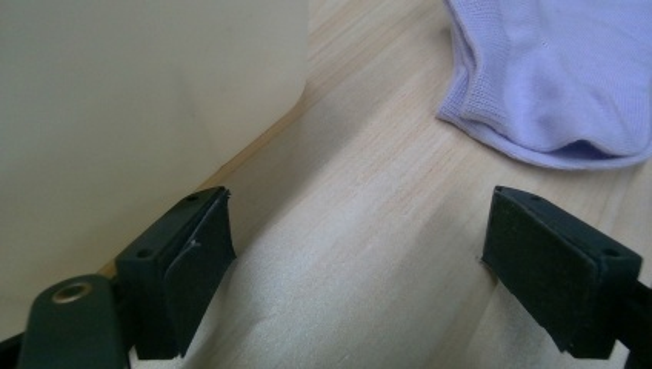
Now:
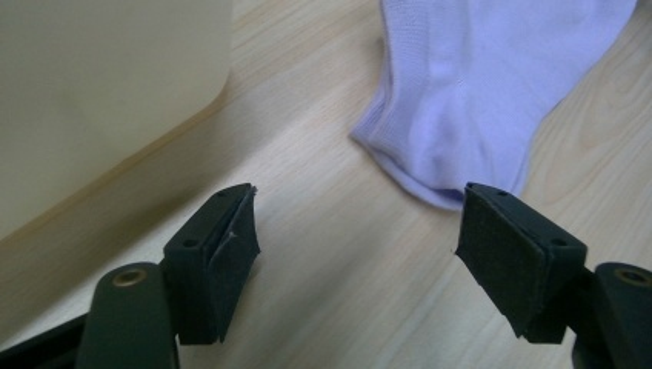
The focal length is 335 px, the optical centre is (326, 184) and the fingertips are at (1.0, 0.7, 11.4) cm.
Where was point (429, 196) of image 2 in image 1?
[546, 159]
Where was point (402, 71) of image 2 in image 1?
[479, 39]
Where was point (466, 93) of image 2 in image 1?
[555, 51]
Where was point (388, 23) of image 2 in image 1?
[452, 3]
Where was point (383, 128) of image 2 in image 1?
[475, 94]
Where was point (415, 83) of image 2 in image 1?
[497, 48]
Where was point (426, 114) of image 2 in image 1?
[516, 80]
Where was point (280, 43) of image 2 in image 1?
[348, 50]
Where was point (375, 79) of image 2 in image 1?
[449, 63]
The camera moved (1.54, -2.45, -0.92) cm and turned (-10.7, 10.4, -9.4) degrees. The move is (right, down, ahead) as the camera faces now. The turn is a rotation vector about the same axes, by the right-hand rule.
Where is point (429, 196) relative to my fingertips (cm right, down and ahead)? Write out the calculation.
Match in image 1: (546, 159)
Lens distortion: small
Corrected for the turn = (546, 159) rotated by (10.7, -10.4, 9.4) degrees = (477, 129)
Shift in y = 129 - 196 = -67 px
Pixels from centre = 129 - 184 = -55 px
Depth = (focal length * move down - pixels from centre * move ahead) / shift = (335 * (-2.45) - (-55) * (-0.92)) / (-67) = (-820.75 - 50.6) / (-67) = -871.35 / (-67) = 13.0 cm
Right of the camera = (x - centre x) * depth / focal length = (429 - 326) * 13.0 / 335 = 4.0 cm
Down from the camera = (y - centre y) * depth / focal length = (196 - 184) * 13.0 / 335 = 0.5 cm
From the fingertips = (right, down, depth) - fingertips = (4.0, 0.5, 13.0) - (1.0, 0.7, 11.4) = (3.0, -0.2, 1.6) cm
Is that point where the fingertips would close? no
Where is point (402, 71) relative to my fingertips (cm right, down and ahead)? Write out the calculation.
Match in image 1: (479, 39)
Lens distortion: small
Corrected for the turn = (479, 39) rotated by (10.7, -10.4, 9.4) degrees = (448, -4)
Shift in y = -4 - 71 = -75 px
Pixels from centre = -4 - 184 = -188 px
Depth = (focal length * move down - pixels from centre * move ahead) / shift = (335 * (-2.45) - (-188) * (-0.92)) / (-75) = (-820.75 - 172.96) / (-75) = -993.71 / (-75) = 13.2 cm
Right of the camera = (x - centre x) * depth / focal length = (402 - 326) * 13.2 / 335 = 3.0 cm
Down from the camera = (y - centre y) * depth / focal length = (71 - 184) * 13.2 / 335 = -4.5 cm
From the fingertips = (right, down, depth) - fingertips = (3.0, -4.5, 13.2) - (1.0, 0.7, 11.4) = (2.0, -5.2, 1.8) cm
Is that point where the fingertips would close? no
